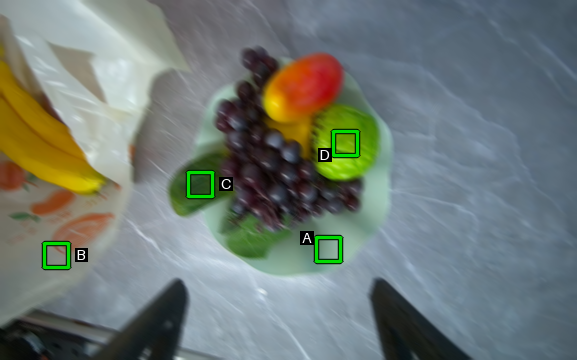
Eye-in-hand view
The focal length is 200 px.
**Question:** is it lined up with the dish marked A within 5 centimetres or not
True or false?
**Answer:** False

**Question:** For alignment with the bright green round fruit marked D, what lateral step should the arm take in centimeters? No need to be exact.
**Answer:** right by 6

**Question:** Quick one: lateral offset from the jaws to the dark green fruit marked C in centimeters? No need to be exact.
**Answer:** left by 8

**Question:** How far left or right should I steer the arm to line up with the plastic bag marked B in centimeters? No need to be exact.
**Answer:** left by 23

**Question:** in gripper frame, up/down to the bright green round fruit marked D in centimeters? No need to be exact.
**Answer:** up by 3

